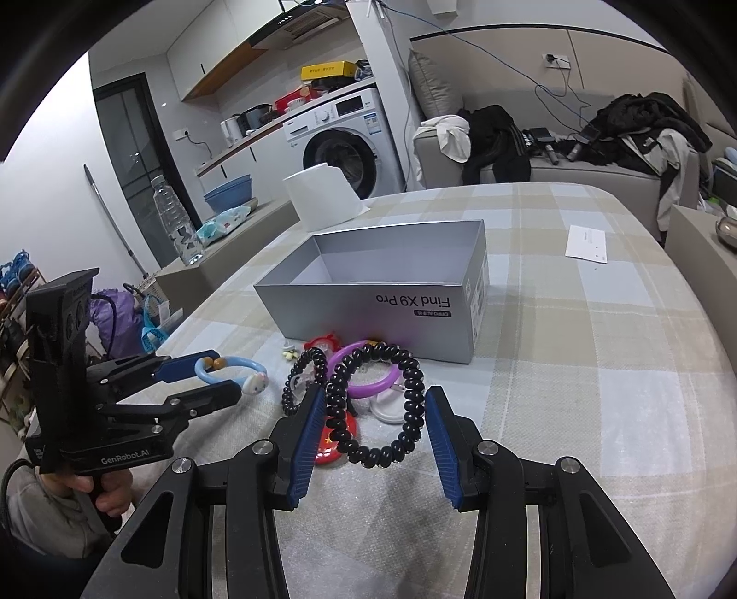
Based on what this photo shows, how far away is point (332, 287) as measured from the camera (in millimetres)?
191

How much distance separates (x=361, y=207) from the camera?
0.537m

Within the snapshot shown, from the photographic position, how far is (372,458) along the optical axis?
106 millimetres

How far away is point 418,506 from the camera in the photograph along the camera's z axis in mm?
122

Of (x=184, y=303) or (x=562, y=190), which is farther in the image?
(x=184, y=303)

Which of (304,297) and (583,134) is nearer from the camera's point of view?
(304,297)

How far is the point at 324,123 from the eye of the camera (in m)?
1.222

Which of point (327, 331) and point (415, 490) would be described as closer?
point (415, 490)

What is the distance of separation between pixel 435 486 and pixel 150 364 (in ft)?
0.745

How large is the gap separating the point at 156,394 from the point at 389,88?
1471 mm

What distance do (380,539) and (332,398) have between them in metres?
0.079

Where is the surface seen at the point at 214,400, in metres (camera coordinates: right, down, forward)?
(-0.107, 0.053, 0.159)

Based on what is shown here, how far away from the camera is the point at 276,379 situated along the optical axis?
8.97 inches

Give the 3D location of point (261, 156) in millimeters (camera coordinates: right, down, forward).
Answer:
(-778, -1100, 1571)

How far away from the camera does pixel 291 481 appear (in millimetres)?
64

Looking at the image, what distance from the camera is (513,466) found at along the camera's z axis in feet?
0.205

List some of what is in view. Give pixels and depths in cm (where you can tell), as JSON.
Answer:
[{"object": "black coil bracelet", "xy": [376, 406]}, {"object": "white envelope", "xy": [587, 244], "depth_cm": 24.9}]

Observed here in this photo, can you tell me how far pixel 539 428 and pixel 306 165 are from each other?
1.658 meters
